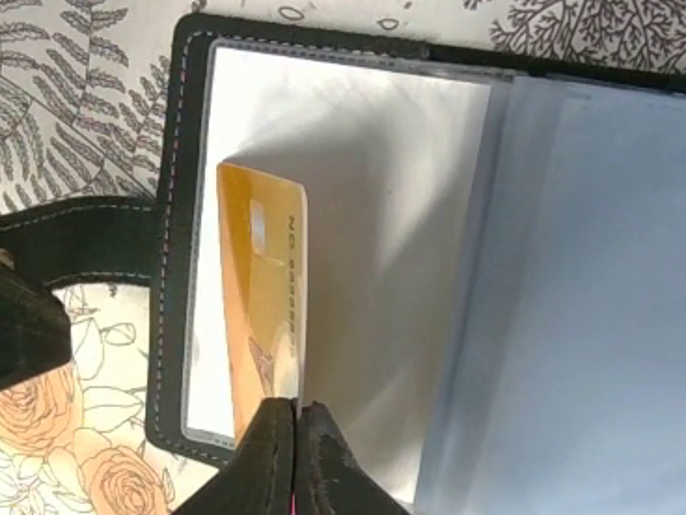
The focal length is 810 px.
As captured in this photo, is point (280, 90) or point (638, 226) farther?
point (280, 90)

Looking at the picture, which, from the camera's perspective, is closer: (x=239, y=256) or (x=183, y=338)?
(x=239, y=256)

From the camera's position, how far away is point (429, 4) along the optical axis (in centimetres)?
16.1

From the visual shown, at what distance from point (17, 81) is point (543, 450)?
150 millimetres

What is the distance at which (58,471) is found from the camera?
0.712 ft

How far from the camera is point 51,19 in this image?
192mm

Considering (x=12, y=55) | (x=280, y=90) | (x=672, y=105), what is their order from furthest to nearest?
(x=12, y=55) > (x=280, y=90) > (x=672, y=105)

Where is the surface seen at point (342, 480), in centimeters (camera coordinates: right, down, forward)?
(0.0, 2.9, 10.2)

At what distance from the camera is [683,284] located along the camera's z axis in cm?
14.3

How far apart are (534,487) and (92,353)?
115 mm

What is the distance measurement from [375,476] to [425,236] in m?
0.05

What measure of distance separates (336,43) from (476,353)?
0.07 meters

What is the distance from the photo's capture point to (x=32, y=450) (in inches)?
8.63

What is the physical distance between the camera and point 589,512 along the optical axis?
0.15 metres

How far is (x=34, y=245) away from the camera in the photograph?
0.18 metres

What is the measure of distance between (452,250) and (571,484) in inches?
2.00

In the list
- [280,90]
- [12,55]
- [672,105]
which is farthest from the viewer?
[12,55]

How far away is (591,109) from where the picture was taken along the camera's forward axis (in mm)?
148

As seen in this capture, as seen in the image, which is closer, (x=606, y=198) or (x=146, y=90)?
(x=606, y=198)

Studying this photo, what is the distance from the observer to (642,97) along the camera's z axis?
14.6 cm

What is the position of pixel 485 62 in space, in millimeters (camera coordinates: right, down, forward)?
(27, -37, 160)

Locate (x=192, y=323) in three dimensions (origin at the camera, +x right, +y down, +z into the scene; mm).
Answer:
(-35, 16, 185)

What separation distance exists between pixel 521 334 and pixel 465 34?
0.06m
